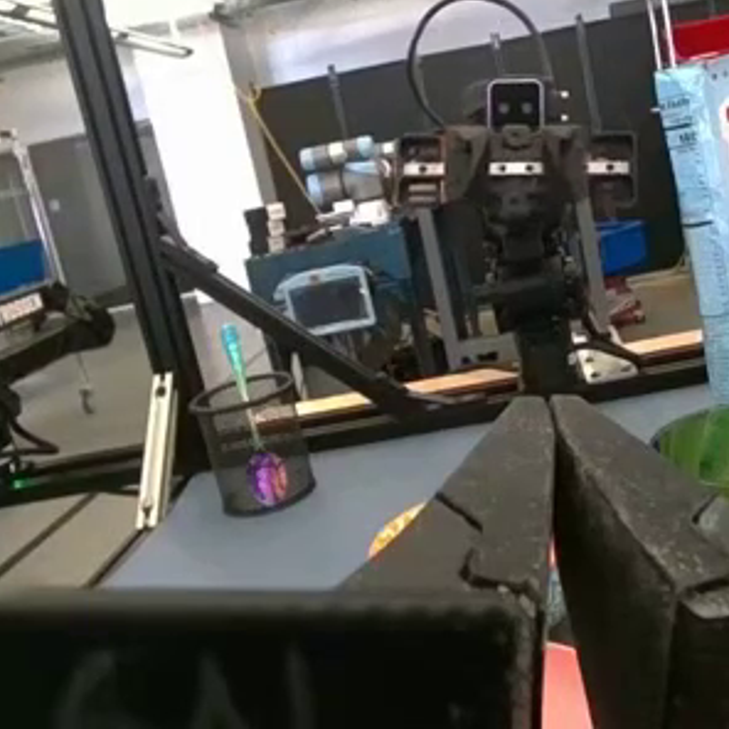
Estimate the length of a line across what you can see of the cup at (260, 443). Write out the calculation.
True size ≈ 7.5 cm
Edges: (212, 460), (299, 431)
Size in pixels = √((299 − 212)² + (460 − 431)²) = 92 px
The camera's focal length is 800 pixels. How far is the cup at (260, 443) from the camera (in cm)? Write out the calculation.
Distance from the camera = focal length × true size ÷ size in pixels = 800 × 7.5 ÷ 92 = 65.2 cm
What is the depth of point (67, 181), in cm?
465.6
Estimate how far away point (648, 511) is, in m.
0.07
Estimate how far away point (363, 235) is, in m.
2.88
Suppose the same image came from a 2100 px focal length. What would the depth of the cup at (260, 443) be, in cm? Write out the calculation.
Distance from the camera = focal length × true size ÷ size in pixels = 2100 × 7.5 ÷ 92 = 171.2 cm
